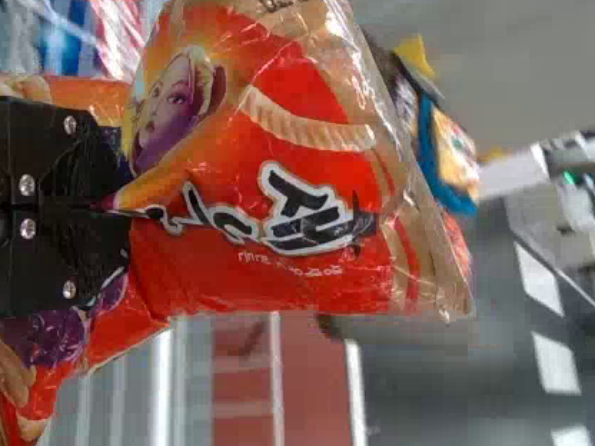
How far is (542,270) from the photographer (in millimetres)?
6346

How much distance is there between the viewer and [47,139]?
0.14 meters

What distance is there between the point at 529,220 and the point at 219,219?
247.08 inches

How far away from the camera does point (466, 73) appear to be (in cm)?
161.9

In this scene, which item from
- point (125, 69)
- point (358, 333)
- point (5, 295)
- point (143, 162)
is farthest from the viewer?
point (358, 333)

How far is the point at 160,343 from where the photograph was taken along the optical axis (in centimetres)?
38.3

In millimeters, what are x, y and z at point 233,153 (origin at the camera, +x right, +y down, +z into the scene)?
(-17, -19, 151)

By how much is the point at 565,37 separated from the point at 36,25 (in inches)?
56.76

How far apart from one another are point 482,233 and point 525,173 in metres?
2.59

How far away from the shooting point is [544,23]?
1.42 meters

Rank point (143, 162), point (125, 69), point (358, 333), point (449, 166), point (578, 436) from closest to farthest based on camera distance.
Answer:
1. point (143, 162)
2. point (125, 69)
3. point (358, 333)
4. point (449, 166)
5. point (578, 436)

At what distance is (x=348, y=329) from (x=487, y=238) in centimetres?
416.9

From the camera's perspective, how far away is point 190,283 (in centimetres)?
17.3

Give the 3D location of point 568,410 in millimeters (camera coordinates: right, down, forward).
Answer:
(2729, 1901, 5629)

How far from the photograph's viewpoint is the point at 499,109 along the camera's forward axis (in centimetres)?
181.4

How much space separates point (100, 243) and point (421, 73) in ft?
4.97

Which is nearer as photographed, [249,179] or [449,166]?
[249,179]

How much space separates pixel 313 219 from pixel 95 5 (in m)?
0.35

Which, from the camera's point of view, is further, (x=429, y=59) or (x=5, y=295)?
(x=429, y=59)

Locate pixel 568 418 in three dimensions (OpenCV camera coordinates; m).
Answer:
(2.692, 1.946, 5.555)

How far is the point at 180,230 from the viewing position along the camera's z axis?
0.17m

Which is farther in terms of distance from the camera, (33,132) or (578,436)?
(578,436)

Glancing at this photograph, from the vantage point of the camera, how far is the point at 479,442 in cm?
349.3
